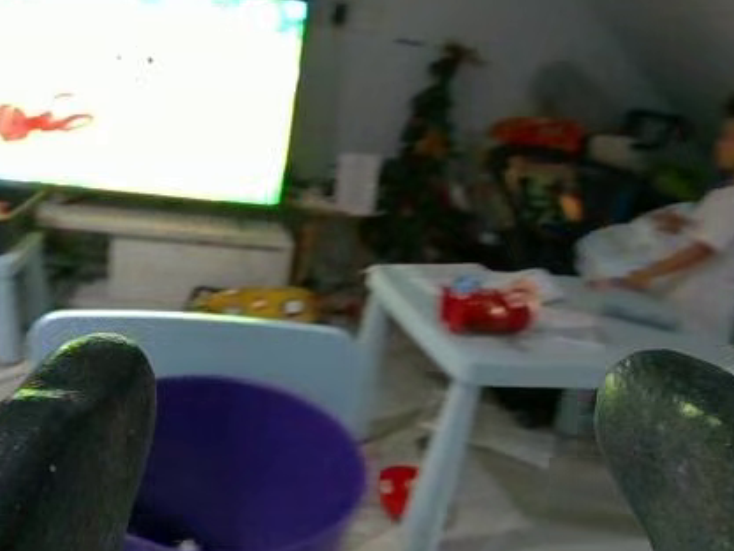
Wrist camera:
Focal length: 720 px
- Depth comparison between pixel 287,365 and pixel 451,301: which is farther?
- pixel 451,301
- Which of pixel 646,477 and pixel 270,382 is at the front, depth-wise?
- pixel 646,477
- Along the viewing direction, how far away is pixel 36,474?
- 6.3 cm
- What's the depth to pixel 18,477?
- 6.1 cm
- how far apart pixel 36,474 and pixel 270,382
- 84.2 cm
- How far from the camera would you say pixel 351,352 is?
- 90.5 cm
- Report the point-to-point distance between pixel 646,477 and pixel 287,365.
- 81.3 cm
